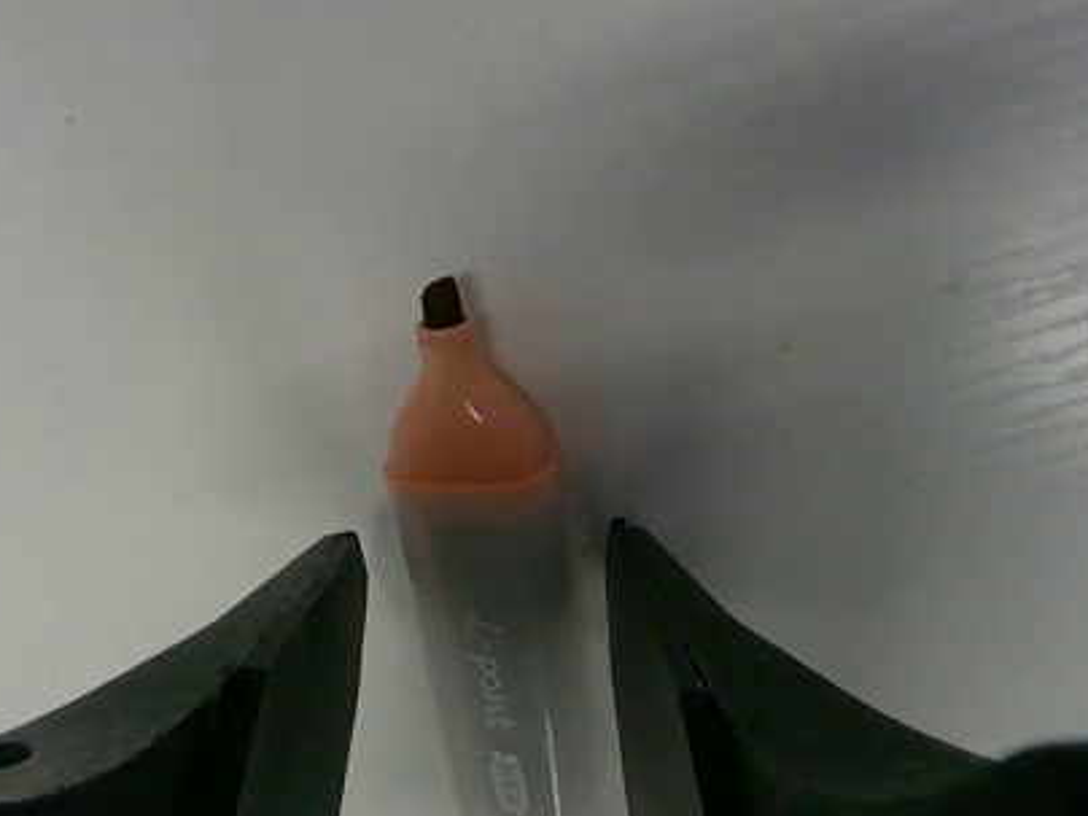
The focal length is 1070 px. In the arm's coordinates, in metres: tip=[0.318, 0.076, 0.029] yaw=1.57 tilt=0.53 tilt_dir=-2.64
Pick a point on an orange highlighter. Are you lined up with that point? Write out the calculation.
Orange highlighter: at (472, 467)
Going straight down, the gripper lands at: (485, 550)
Gap right in the image ≈ -0.002 m
Gap up in the image ≈ 0.013 m
Image right, in the arm's axes = (cos(yaw), sin(yaw)) = (cos(1.57), sin(1.57)) = (0.001, 1.000)
Image up, in the arm's axes = (-sin(yaw), cos(yaw)) = (-1.000, 0.001)
Move = gap right * image right + gap up * image up = -0.002 * (0.001, 1.000) + 0.013 * (-1.000, 0.001) = (-0.013, -0.002) m
Target = tip + move = (0.318, 0.076) + (-0.013, -0.002) = (0.305, 0.074) m
Distance to move = sqrt((-0.013)^2 + (-0.002)^2) = 0.013 m
Lined up (within 0.02 m)? 0.013 < 0.02, so yes
